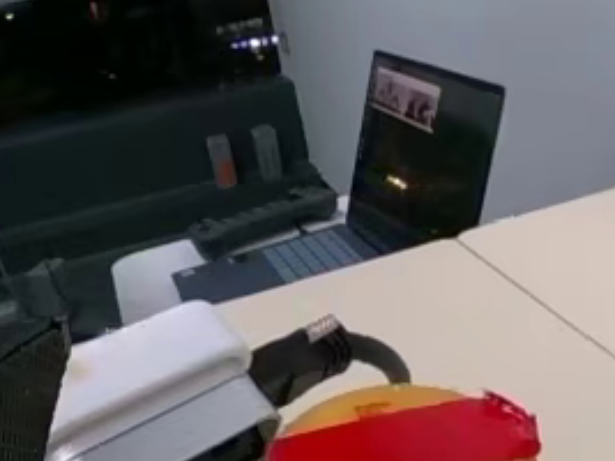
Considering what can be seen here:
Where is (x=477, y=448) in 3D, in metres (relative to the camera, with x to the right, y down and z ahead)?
(0.017, 0.022, 0.090)

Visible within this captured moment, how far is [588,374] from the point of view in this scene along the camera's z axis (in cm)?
46.7

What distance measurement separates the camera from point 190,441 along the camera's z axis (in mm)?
142

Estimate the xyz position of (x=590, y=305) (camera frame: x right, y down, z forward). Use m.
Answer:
(0.166, 0.044, 0.534)

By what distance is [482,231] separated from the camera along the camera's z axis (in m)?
0.673

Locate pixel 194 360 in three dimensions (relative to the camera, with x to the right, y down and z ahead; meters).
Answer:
(-0.019, 0.022, 0.149)

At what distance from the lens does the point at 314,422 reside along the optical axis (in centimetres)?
9.6

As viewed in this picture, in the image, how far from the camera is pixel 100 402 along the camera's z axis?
13.9 centimetres

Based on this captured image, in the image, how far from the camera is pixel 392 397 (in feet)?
0.325

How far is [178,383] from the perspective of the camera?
14.6 centimetres

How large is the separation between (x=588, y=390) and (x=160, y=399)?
1.163 ft

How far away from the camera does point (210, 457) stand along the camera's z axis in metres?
0.144

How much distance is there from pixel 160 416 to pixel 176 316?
0.020 m

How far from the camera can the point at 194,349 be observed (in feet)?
0.494
